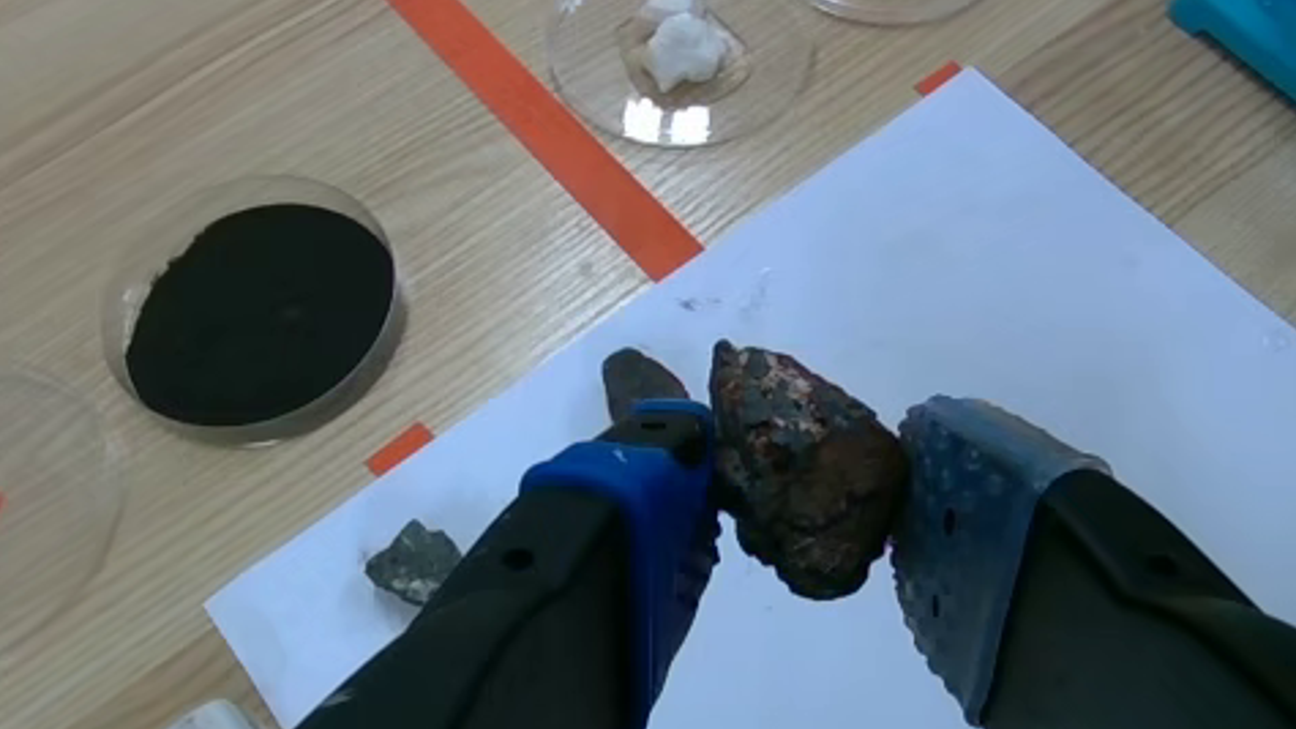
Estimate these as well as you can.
Query: 5 cm wide hole, the small brownish mineral at (806, 462) pass or not
(yes/no)
Result: Yes.
